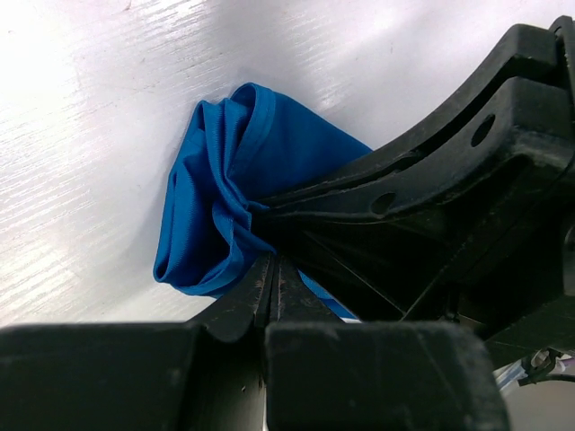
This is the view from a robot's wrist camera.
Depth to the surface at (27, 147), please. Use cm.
12.2
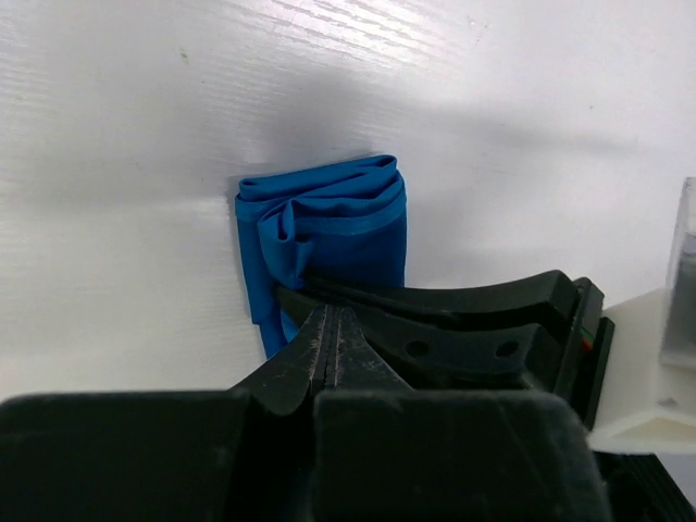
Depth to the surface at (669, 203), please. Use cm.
35.6
